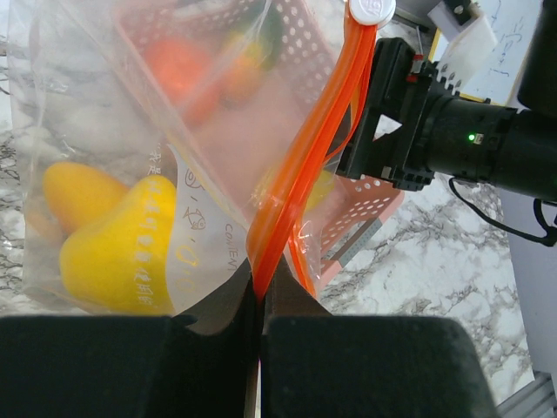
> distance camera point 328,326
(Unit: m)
~0.033 metres
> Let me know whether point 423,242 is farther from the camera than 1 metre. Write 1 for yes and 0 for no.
0
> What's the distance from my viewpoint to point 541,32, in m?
~0.180 metres
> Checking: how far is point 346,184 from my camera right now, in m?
~0.472 metres
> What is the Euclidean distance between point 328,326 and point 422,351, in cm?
~0.9 centimetres
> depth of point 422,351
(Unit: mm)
~31 millimetres
